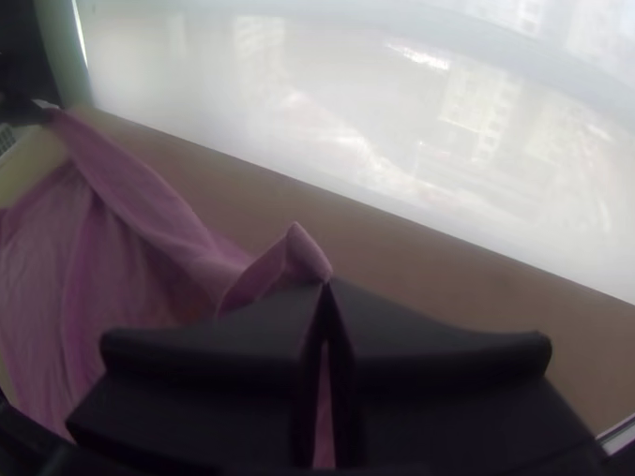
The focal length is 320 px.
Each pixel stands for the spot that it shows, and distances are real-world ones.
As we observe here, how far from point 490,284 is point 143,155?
0.497 meters

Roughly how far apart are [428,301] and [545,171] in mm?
341

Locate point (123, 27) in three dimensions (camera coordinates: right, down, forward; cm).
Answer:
(-54.3, -55.2, 61.9)

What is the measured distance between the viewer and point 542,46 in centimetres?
30.0

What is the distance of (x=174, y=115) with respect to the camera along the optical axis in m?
0.782

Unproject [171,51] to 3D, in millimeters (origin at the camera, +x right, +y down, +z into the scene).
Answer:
(-359, -437, 621)

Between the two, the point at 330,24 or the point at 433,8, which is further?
the point at 330,24

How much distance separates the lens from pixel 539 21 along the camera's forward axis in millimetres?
277

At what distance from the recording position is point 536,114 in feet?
1.231

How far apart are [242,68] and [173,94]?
27.0 centimetres

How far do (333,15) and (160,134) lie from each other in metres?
0.343

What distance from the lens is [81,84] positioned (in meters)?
0.916

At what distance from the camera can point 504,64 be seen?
352mm

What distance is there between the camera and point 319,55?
493 millimetres

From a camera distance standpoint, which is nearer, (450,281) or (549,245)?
(450,281)

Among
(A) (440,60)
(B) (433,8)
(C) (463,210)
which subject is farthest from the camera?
(C) (463,210)

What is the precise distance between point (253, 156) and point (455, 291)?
1.955 feet

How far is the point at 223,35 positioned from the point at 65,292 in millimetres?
548

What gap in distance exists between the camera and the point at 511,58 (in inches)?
13.39

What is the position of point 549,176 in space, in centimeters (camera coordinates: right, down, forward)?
(38.6, -9.2, 42.9)

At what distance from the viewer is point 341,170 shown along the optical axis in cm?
65.8

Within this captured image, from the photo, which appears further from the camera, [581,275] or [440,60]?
[581,275]

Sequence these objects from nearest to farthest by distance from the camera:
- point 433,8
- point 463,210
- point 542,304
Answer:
1. point 542,304
2. point 433,8
3. point 463,210
